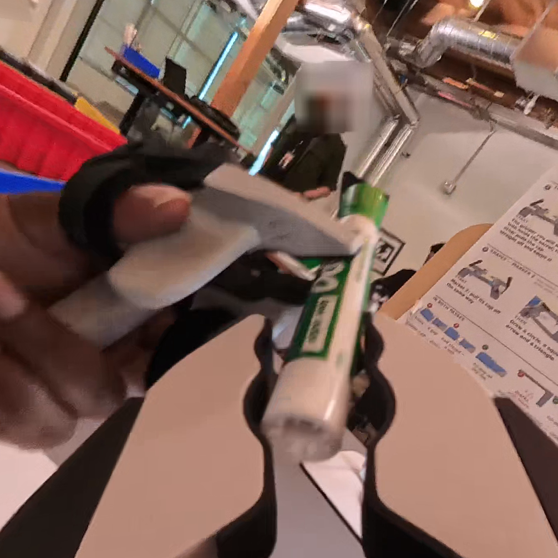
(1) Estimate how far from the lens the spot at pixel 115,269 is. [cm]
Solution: 13.9
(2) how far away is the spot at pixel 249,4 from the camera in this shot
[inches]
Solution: 212.5
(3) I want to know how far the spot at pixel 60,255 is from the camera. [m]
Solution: 0.169
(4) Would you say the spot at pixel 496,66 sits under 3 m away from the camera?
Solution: no
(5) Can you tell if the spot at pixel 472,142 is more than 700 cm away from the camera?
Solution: no
